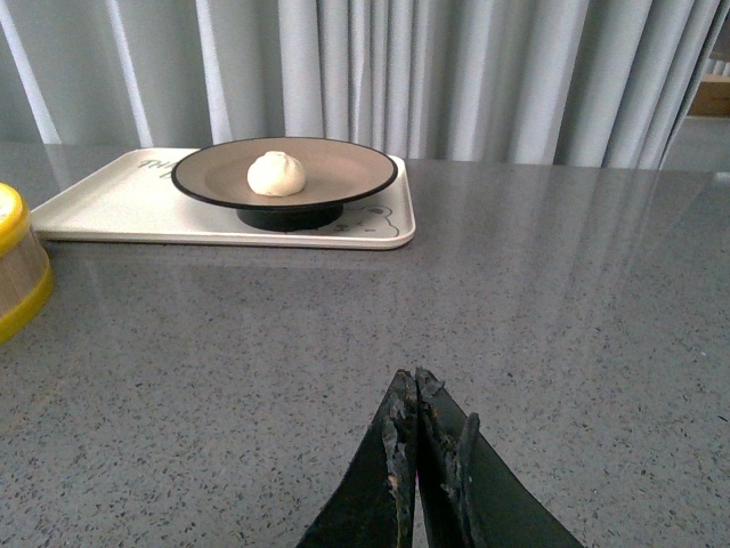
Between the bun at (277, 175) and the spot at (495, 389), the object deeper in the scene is the bun at (277, 175).
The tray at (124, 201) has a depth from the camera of 50.0cm.
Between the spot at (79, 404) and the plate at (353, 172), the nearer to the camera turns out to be the spot at (79, 404).
